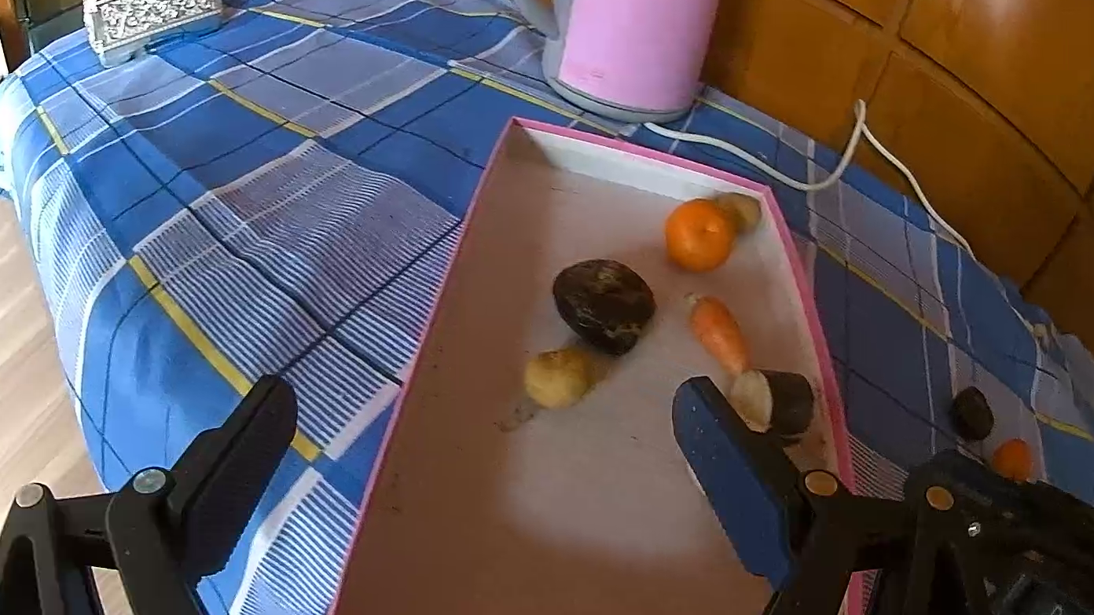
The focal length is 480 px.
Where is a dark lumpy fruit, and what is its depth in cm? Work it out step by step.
Position in the image: (607, 304)
Endpoints: (559, 272), (644, 329)
Size in the image = sqrt((644 - 559)^2 + (329 - 272)^2) = 102 px
Physical size: about 4.7 cm
Depth = focal length * physical size / size in the image = 480 * 4.7 / 102 = 22.1 cm
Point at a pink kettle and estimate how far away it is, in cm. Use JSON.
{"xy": [629, 20], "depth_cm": 33.7}
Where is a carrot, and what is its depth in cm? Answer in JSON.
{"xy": [712, 322], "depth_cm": 21.5}
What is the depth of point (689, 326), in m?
0.232
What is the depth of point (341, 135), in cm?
33.3
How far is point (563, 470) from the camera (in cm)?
17.1
